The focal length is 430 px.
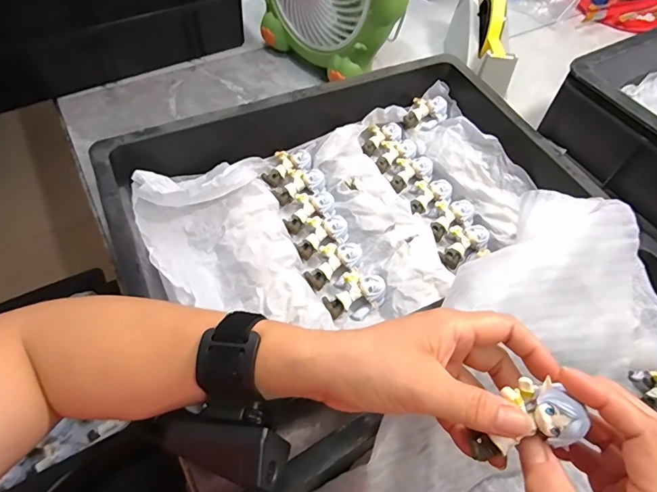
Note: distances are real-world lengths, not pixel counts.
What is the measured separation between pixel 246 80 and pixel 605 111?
47.1 cm

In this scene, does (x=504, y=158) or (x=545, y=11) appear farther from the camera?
(x=545, y=11)

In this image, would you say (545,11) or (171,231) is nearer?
(171,231)

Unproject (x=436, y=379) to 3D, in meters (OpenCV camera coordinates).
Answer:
(0.054, 0.067, 0.212)

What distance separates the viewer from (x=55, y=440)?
2.076 feet

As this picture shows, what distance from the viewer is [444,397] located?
0.21 metres

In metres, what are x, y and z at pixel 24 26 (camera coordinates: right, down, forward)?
(-0.372, -0.269, 0.528)

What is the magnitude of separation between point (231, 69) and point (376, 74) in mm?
263

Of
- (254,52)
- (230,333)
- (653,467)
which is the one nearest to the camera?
(653,467)

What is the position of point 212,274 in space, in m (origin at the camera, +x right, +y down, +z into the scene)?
(-0.115, 0.029, 0.425)

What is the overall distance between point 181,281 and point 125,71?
406 mm

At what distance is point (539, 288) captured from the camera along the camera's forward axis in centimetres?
30.8

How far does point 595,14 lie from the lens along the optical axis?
0.73 meters

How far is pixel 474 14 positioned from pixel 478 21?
0.02 metres

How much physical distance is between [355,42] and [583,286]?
40.0cm

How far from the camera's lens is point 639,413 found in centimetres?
19.9

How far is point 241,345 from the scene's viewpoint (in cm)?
23.8

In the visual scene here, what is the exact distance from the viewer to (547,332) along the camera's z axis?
0.32 metres

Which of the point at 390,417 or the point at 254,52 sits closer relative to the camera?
the point at 390,417

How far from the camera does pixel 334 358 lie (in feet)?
0.73

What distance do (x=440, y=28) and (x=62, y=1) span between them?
0.57 metres

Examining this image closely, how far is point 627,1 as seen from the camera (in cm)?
77.0

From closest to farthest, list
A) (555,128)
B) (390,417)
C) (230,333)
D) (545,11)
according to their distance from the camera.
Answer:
(230,333) → (390,417) → (555,128) → (545,11)
